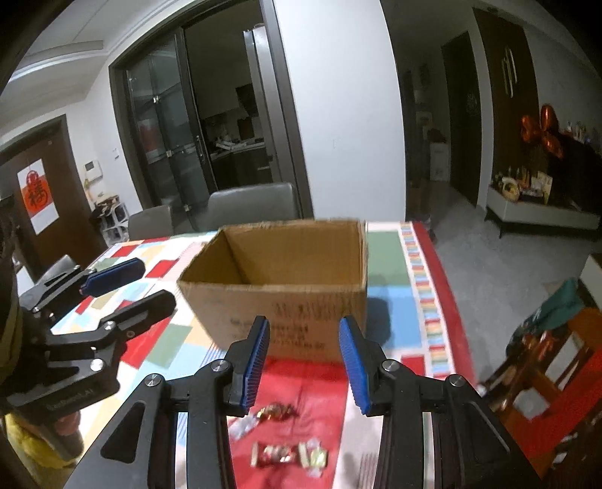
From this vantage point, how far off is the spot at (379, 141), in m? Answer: I'd say 1.145 metres.
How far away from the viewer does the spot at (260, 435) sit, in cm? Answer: Looks like 22.8 centimetres.
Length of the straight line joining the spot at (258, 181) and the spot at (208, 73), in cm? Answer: Close to 214.5 centimetres.
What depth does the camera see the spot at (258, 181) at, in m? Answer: It's about 3.489 metres away.
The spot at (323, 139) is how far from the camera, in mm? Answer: Close to 1208 millimetres.
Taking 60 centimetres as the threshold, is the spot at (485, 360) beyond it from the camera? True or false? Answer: True
